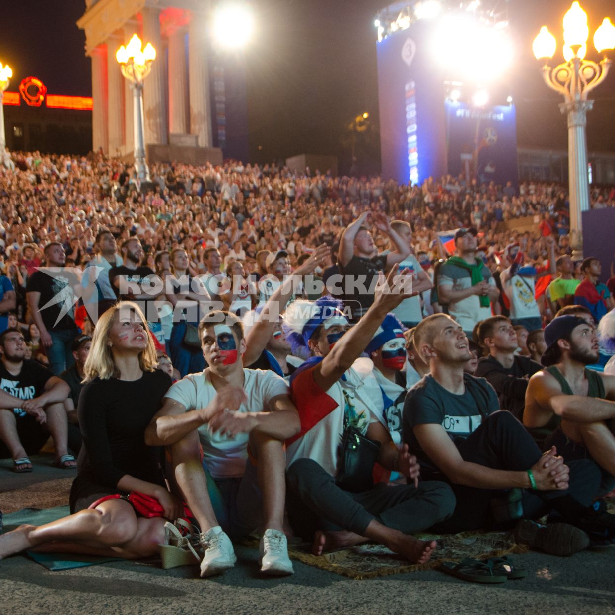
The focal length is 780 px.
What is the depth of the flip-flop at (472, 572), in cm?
332.2
